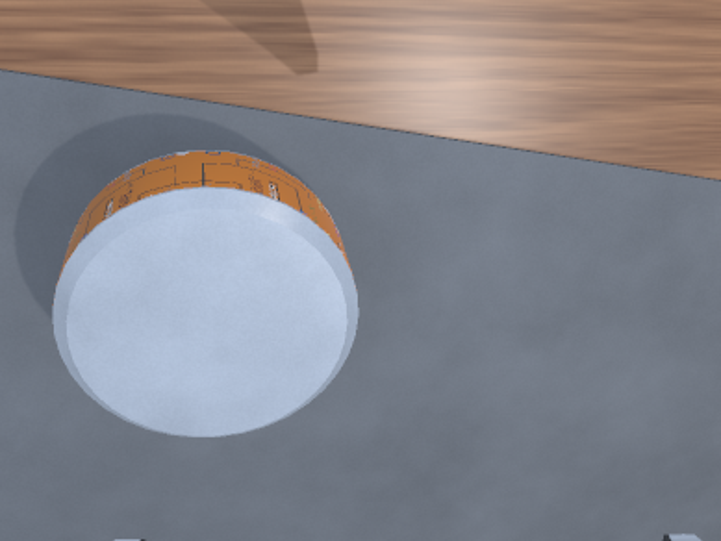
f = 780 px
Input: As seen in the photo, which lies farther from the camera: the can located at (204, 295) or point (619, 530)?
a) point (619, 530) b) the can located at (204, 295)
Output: a
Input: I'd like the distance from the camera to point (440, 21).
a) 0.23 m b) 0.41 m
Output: a
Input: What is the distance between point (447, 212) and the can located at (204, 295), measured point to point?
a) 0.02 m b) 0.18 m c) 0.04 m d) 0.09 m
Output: d
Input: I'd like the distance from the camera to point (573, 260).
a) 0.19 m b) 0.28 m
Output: b
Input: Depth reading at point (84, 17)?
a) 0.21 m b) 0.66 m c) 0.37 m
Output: a
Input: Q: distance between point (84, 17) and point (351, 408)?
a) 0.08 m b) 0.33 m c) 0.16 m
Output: c
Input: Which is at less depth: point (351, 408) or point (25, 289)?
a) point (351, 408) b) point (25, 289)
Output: b
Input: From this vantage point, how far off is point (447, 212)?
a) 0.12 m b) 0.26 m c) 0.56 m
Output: b
